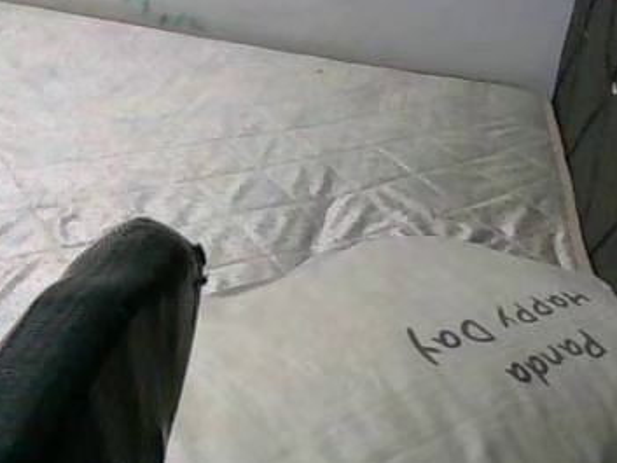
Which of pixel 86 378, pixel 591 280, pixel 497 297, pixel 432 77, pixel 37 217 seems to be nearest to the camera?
pixel 86 378

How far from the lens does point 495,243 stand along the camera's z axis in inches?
33.35

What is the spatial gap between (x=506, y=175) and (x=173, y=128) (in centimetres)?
47.7

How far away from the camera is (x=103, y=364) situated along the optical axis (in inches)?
2.73

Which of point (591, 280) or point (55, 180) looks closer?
point (591, 280)

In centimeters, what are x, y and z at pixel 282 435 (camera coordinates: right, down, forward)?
(-1.2, 10.3, 36.4)

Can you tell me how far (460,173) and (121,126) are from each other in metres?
0.481

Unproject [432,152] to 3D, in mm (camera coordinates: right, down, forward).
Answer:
(183, -115, 1035)

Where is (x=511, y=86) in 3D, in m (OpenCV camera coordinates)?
(0.373, -0.266, 1.279)

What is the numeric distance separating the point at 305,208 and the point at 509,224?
25.8 cm

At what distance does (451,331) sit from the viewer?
17.36 inches

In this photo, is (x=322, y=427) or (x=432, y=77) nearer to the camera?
(x=322, y=427)

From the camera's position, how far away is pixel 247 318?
0.459 meters

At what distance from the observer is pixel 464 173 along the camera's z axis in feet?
3.243

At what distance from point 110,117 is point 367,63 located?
0.515 meters

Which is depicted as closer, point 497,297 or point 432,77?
point 497,297

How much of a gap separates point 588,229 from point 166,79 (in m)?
0.718

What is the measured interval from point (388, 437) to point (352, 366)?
2.08 inches

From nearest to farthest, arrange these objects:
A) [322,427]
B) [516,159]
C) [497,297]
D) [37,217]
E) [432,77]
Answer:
[322,427] < [497,297] < [37,217] < [516,159] < [432,77]

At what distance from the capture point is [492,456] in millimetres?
373

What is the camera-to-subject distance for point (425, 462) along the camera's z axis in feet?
1.184

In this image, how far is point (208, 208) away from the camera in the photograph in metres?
0.871

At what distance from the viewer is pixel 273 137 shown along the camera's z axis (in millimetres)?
1045
